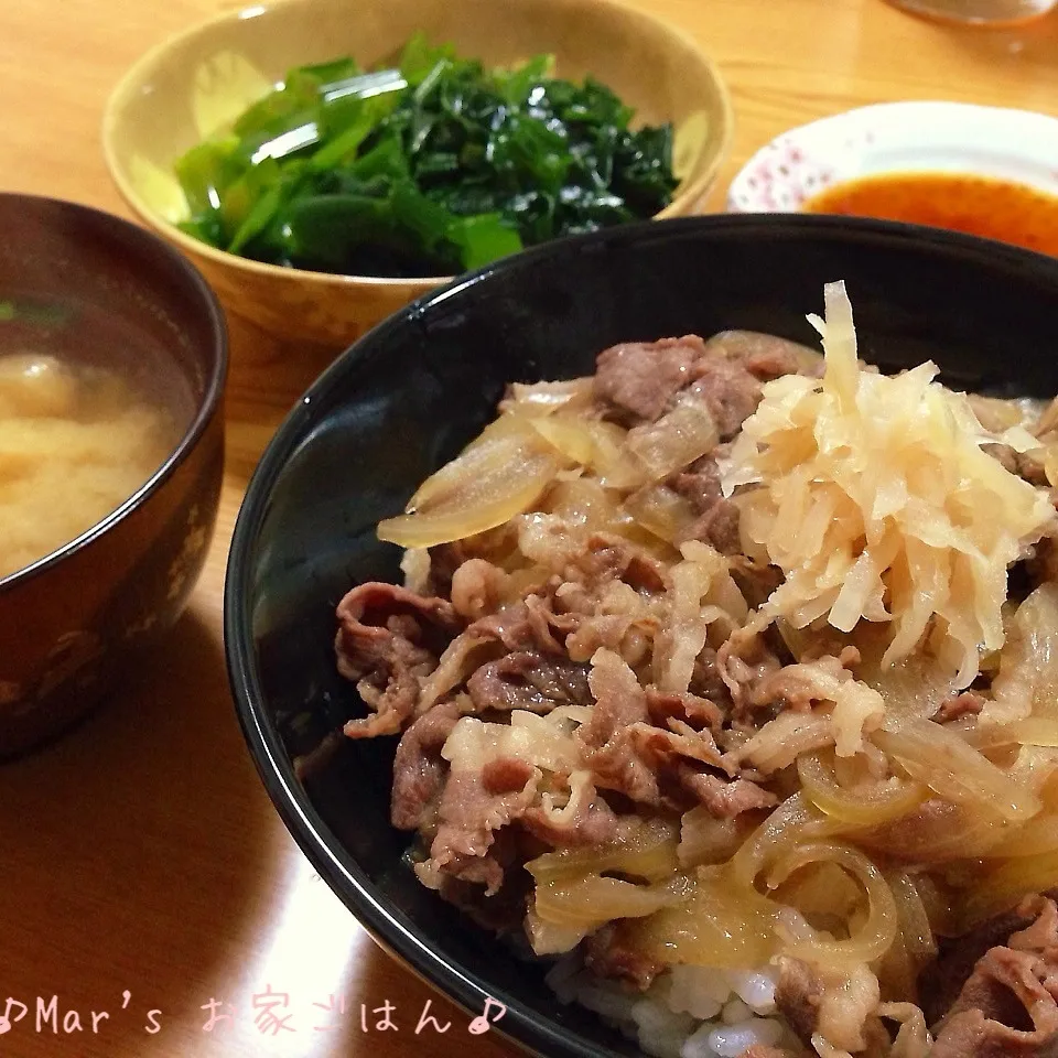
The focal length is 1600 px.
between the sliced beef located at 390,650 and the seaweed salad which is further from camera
seaweed salad
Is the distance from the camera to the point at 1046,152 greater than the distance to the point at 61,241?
Yep
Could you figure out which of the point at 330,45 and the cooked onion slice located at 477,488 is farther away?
point at 330,45
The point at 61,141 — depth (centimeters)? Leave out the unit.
44.5
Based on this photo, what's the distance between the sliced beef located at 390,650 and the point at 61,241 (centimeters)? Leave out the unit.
10.7
